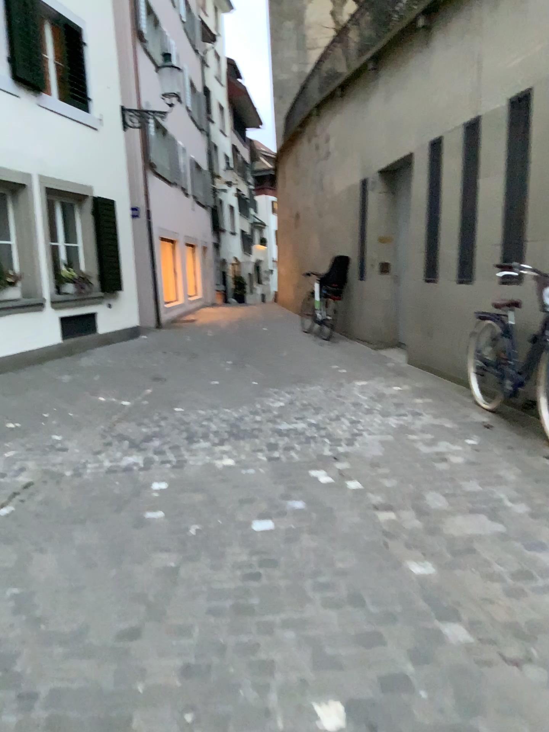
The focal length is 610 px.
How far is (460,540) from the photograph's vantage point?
2.72 metres

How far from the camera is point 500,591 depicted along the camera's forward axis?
228cm

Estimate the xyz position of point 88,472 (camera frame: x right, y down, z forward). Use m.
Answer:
(-1.27, 0.78, 4.17)

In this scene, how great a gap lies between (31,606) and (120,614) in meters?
0.42

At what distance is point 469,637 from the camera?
2020mm

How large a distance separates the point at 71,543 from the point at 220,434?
1.93 meters

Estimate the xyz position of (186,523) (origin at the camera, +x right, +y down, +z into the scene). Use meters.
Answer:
(-0.46, 0.87, 3.18)

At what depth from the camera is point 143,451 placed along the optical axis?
4.54 metres

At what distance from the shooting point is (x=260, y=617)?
7.34 ft

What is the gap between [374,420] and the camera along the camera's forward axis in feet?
16.0

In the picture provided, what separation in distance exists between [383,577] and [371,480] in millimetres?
1132

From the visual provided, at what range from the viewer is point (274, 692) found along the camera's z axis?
1837 mm

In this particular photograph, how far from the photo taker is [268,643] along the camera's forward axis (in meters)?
2.08

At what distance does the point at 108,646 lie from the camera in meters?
2.14

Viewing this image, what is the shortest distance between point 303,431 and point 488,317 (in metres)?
1.66

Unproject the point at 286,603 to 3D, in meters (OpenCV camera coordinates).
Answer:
(0.05, 0.94, 2.32)

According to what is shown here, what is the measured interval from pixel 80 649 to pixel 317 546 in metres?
1.11

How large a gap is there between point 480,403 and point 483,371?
0.88 feet

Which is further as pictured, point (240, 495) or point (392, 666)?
point (240, 495)
